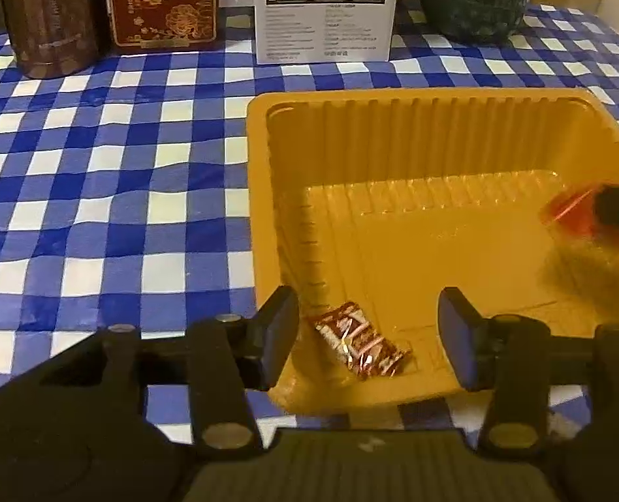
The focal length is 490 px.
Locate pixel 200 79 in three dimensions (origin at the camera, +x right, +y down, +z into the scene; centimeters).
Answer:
(-10.4, -15.5, 42.4)

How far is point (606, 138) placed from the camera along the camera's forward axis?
12.08 inches

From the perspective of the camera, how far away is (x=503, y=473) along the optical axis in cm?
5.5

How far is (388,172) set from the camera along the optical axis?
0.349 metres

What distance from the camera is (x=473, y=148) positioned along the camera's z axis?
0.345 meters

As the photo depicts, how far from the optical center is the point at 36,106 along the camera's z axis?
0.388 meters

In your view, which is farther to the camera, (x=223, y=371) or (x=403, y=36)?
(x=403, y=36)

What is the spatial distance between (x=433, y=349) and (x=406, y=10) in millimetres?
432

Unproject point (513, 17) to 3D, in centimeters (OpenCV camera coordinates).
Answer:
(22.3, -25.5, 45.8)

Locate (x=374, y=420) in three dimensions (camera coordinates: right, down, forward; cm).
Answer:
(3.2, 9.1, 24.8)

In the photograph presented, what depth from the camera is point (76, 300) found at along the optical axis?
27.7 cm

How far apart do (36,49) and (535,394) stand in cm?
48.5

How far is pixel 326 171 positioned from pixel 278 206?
0.081 metres

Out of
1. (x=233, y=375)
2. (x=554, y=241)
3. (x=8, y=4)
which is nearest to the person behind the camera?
(x=233, y=375)

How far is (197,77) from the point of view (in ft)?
1.397

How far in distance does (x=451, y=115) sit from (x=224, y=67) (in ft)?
0.756

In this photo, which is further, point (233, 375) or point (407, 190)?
point (407, 190)

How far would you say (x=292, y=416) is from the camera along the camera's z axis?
24.8 centimetres

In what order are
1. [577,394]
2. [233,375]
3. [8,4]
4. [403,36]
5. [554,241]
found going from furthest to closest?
[403,36] > [8,4] > [554,241] > [577,394] > [233,375]

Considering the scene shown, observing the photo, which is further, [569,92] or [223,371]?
[569,92]

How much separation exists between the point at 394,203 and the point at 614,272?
0.563ft

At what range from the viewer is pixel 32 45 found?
0.383 m

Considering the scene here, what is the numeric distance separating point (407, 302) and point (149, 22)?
0.353m
